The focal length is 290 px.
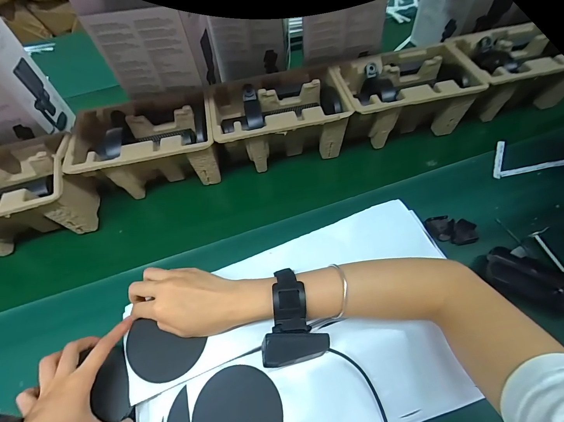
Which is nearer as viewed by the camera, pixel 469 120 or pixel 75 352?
pixel 75 352

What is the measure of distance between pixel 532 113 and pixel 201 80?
65.6cm

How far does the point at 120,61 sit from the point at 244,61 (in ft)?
0.782

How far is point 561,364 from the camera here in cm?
19.9

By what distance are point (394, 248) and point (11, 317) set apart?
538mm

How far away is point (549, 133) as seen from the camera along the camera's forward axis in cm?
53.8

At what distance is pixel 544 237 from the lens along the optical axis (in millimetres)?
403

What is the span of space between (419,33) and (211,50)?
517 mm

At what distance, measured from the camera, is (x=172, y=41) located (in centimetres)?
46.1

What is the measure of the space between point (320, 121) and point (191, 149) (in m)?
0.204

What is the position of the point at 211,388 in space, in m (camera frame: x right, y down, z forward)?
(-0.078, 0.198, 0.322)

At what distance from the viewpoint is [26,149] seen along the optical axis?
0.465 meters

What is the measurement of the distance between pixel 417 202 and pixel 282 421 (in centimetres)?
35.1

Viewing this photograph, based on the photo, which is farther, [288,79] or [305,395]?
[288,79]

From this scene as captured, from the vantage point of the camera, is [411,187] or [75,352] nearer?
[75,352]

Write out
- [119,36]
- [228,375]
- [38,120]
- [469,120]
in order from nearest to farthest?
[228,375], [119,36], [38,120], [469,120]

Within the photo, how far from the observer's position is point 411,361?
31.6 cm

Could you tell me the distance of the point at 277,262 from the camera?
36.8 centimetres

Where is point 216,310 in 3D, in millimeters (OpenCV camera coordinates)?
(-71, 107, 311)

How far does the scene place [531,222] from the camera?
17.13 inches

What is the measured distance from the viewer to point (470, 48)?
549mm

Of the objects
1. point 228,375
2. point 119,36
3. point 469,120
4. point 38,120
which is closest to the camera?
point 228,375

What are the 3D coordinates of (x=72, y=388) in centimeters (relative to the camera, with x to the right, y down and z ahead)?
(-20.5, 17.4, 28.3)
